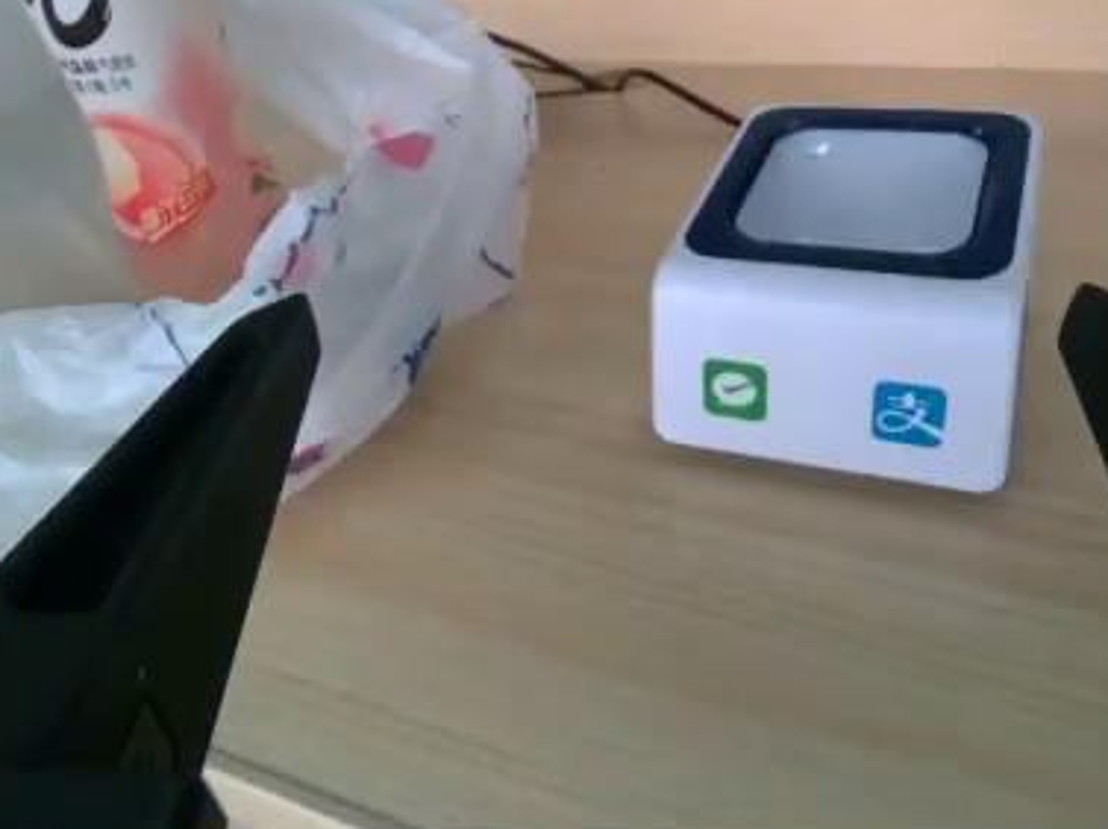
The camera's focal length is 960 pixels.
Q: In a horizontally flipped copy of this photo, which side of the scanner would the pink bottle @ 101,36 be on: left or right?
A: right
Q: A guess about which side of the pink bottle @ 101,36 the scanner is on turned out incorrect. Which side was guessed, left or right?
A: left
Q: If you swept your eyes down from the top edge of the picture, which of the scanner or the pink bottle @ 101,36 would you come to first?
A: the pink bottle
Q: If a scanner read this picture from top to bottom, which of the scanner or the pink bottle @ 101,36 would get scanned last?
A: the scanner
